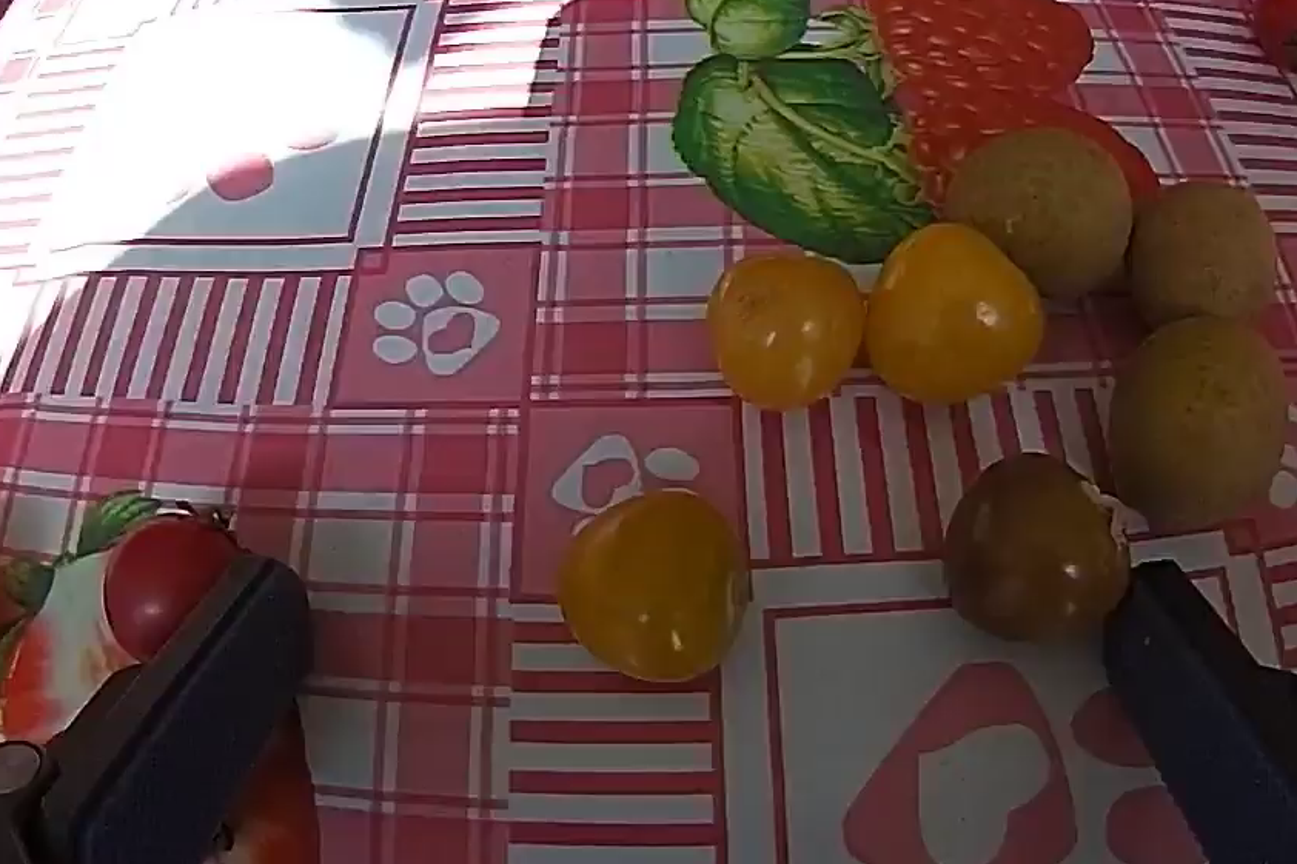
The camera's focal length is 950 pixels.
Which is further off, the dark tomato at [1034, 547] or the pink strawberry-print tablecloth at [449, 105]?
The pink strawberry-print tablecloth is further.
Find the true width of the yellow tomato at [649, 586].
About 21 millimetres.
